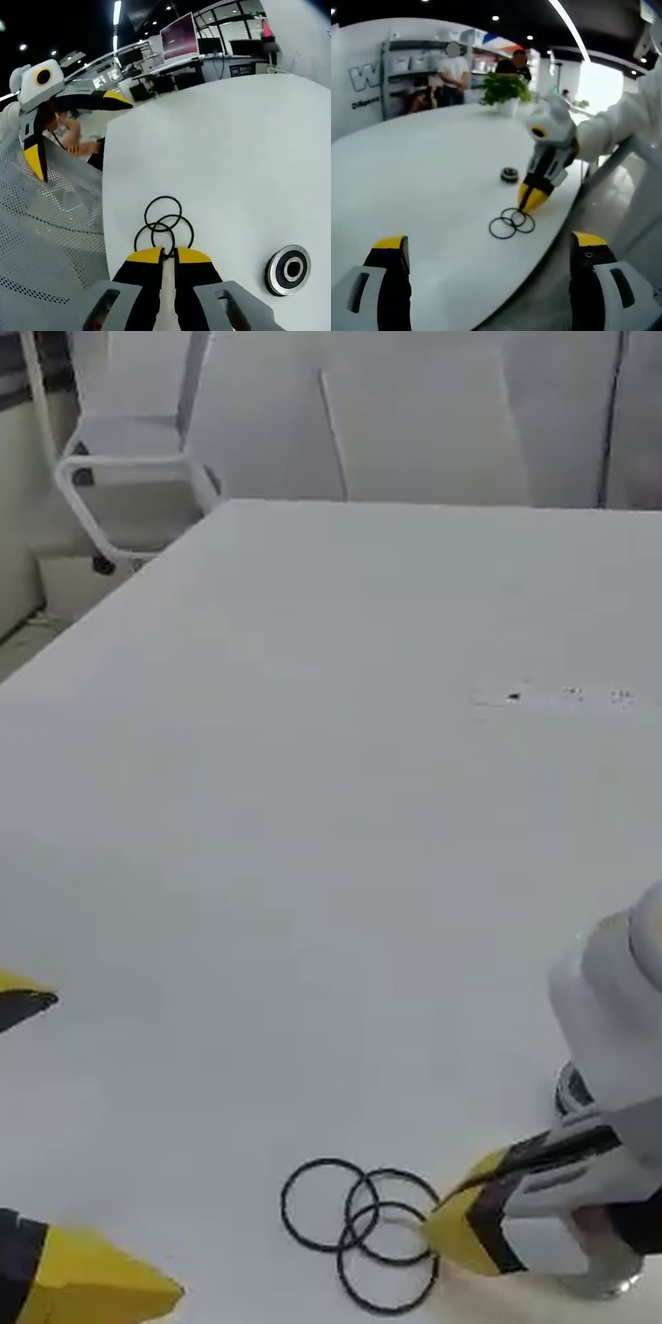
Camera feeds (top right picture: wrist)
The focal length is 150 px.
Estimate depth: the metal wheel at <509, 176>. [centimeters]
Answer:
32.3 centimeters.
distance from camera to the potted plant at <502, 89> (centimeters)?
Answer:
81.9 centimeters.
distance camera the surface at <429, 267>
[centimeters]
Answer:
14.9 centimeters.
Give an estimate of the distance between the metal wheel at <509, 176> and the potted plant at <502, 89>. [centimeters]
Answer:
70.0 centimeters.
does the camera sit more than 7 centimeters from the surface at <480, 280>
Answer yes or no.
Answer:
Yes.
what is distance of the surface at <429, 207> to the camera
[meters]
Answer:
0.242 meters.
